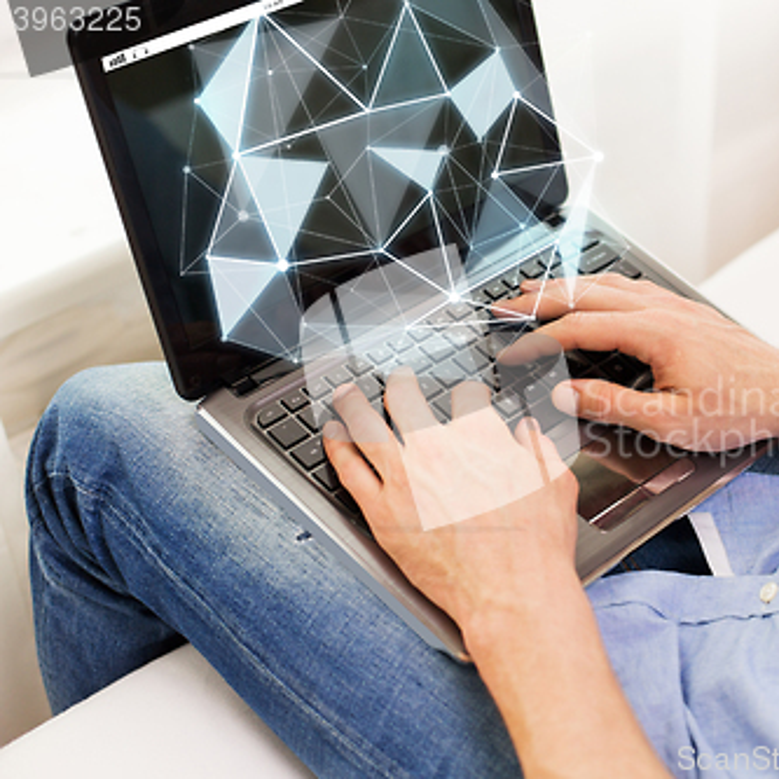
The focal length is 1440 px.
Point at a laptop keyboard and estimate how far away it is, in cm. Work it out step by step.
Position in the image: (445, 368)
Edge pixels: (267, 438), (642, 274)
Size in pixels = √((642 - 267)² + (438 - 274)²) = 409 px
True size ≈ 29.0 cm
Depth = focal length × true size / size in pixels = 1440 × 29.0 / 409 = 102.1 cm
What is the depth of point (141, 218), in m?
0.91
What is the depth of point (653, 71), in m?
1.40
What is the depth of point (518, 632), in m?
0.85
